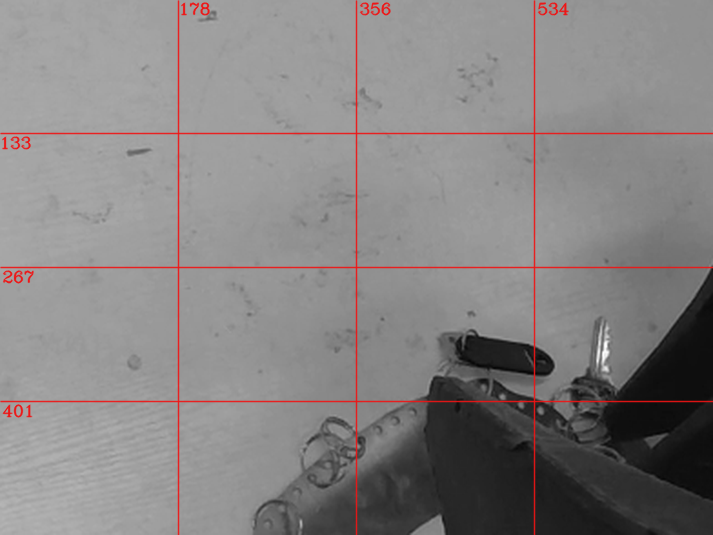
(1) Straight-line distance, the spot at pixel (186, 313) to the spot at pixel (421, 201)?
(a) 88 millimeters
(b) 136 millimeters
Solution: (b) 136 millimeters
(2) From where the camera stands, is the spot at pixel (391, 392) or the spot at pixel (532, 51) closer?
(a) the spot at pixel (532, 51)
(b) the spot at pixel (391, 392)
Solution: (b) the spot at pixel (391, 392)
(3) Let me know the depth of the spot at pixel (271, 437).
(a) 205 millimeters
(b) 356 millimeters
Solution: (b) 356 millimeters
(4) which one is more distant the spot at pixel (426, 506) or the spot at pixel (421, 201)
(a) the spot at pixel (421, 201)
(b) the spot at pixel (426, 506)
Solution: (a) the spot at pixel (421, 201)
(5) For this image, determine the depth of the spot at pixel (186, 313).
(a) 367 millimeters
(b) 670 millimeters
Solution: (a) 367 millimeters
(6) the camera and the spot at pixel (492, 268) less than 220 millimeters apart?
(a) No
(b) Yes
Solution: (a) No
